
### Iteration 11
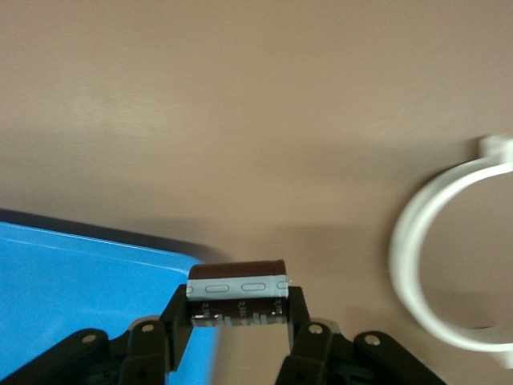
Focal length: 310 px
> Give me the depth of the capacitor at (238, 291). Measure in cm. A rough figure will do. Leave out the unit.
14
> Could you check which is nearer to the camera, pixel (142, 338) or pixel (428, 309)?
pixel (142, 338)
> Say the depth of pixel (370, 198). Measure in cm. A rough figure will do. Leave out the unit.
26

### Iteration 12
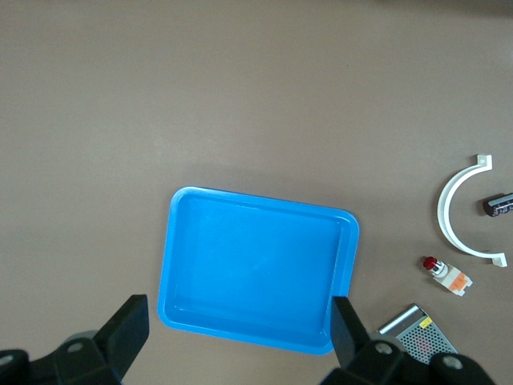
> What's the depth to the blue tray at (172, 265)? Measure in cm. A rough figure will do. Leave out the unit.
56
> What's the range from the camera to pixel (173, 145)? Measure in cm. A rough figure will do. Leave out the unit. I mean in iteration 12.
57
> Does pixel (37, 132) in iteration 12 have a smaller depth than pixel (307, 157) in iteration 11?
No.
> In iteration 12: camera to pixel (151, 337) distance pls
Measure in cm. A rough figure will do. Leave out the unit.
60
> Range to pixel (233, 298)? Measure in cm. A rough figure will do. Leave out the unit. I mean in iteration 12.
58
